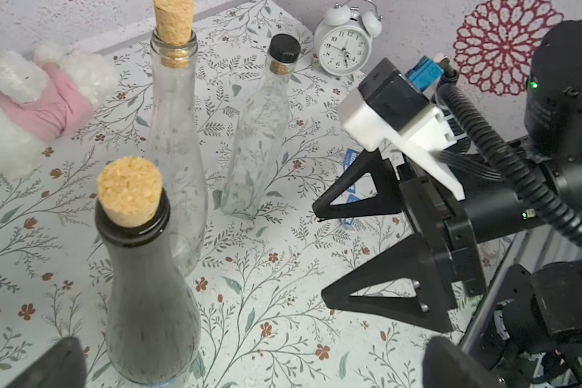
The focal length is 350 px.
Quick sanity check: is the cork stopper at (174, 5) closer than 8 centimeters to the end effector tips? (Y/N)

N.

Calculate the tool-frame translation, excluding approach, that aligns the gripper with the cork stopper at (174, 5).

4.7 centimeters left, then 6.9 centimeters up.

